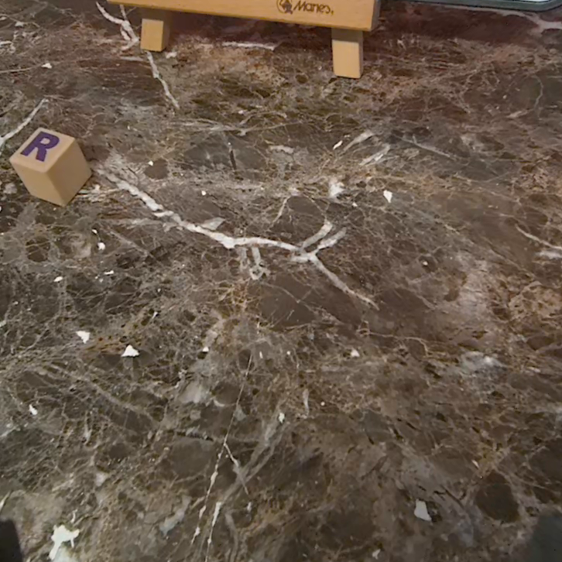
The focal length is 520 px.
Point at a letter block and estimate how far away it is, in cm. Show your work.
Position in the image: (53, 166)
Edge pixels: (29, 190), (76, 140)
Size in the image = sqrt((76 - 29)^2 + (190 - 140)^2) = 69 px
Real size: about 4.1 cm
Depth = focal length * real size / size in the image = 520 * 4.1 / 69 = 30.9 cm
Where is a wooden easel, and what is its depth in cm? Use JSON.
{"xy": [337, 8], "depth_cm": 32.4}
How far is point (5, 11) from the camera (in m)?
0.467
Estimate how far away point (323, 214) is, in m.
0.299
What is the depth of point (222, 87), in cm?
37.5
